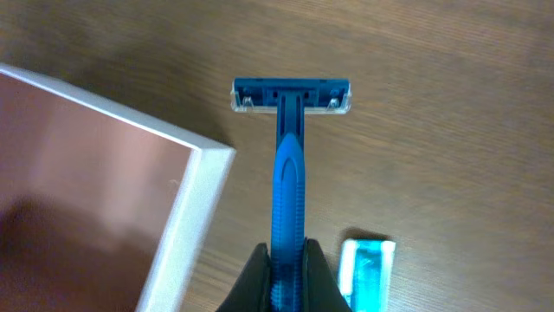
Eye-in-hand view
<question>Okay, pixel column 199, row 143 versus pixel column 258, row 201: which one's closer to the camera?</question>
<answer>Pixel column 199, row 143.</answer>
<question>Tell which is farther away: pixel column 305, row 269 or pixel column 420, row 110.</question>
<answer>Pixel column 420, row 110.</answer>
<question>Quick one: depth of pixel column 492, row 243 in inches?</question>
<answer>10 inches.</answer>
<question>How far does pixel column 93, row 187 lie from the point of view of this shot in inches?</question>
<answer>11 inches.</answer>
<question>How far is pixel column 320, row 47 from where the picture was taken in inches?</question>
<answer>10 inches.</answer>
